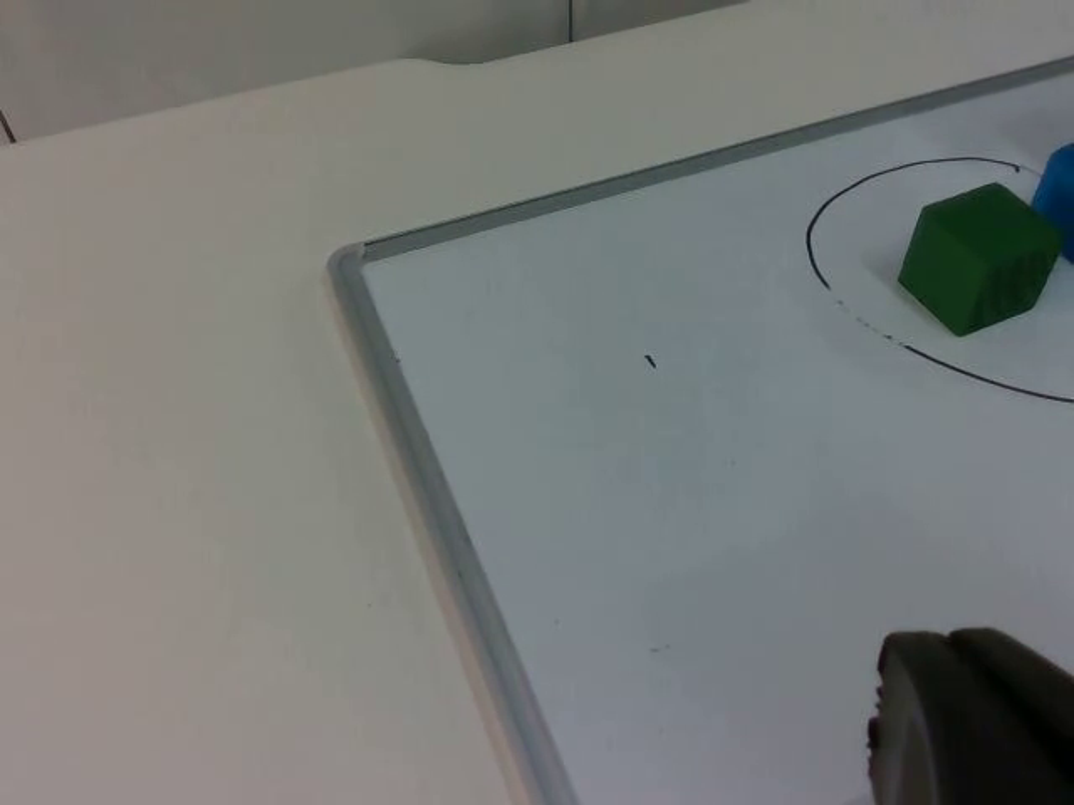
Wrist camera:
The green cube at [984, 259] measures 7.8 cm across.
